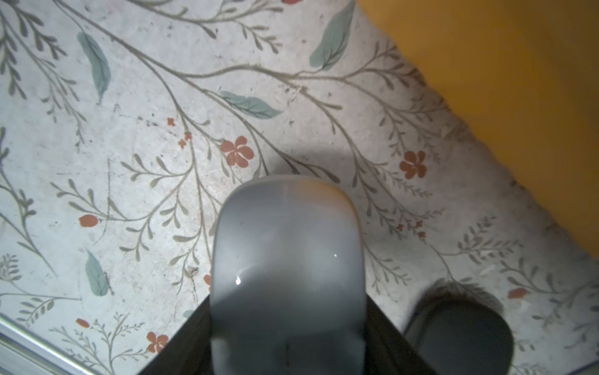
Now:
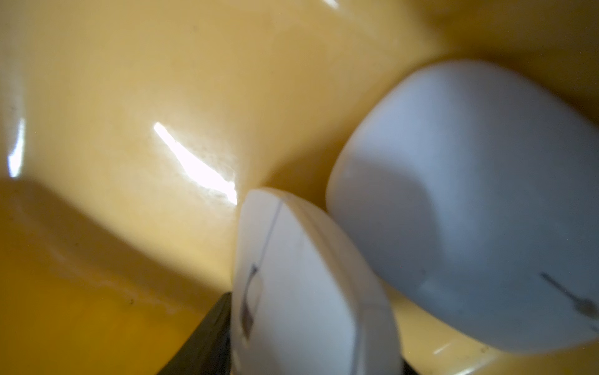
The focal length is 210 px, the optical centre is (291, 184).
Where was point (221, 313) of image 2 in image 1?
on the gripper
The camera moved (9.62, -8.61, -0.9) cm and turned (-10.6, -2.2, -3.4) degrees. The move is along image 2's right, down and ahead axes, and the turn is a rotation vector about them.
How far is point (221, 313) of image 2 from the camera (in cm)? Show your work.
Same point in image 1: it moves with the camera, so can't triangulate
Estimated depth ≈ 8.0 cm
